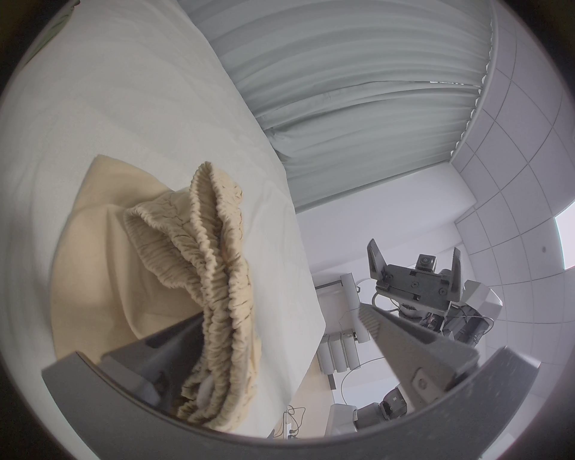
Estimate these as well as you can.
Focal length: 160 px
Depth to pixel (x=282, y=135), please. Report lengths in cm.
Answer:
Close to 116.6 centimetres.
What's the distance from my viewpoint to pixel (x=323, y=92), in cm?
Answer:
89.0 centimetres, roughly.
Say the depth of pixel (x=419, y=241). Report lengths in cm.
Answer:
I'd say 208.8 centimetres.
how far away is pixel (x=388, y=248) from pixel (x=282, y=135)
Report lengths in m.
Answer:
Best guess: 2.155 metres.
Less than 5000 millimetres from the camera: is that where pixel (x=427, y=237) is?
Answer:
Yes.
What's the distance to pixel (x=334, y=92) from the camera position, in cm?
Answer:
About 86.1 centimetres.
